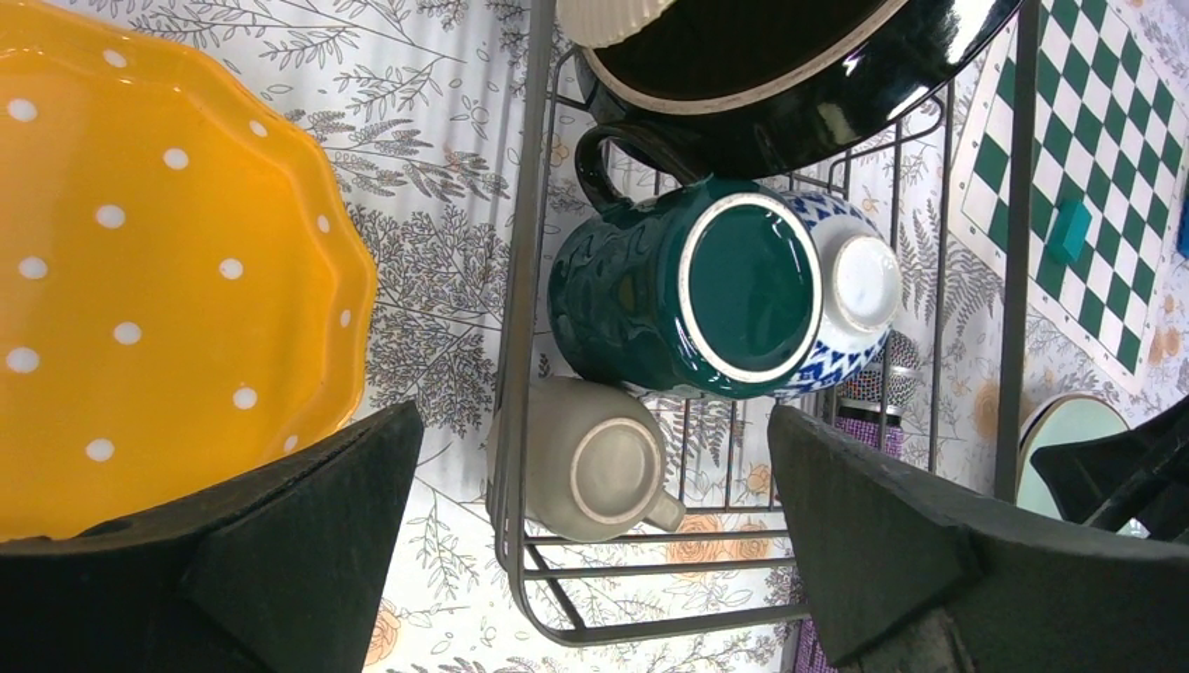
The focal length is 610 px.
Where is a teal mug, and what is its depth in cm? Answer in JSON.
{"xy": [687, 272], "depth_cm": 20.4}
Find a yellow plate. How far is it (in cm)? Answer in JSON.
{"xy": [187, 269], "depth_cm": 22.4}
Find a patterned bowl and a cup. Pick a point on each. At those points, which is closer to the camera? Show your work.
Patterned bowl: at (860, 267), depth ≈ 29.0 cm
Cup: at (592, 463), depth ≈ 22.3 cm
Comparison: 22.3 < 29.0
Closer to the camera: cup
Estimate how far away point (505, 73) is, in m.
0.293
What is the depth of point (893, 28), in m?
0.181
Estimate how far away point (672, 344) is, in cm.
20.8
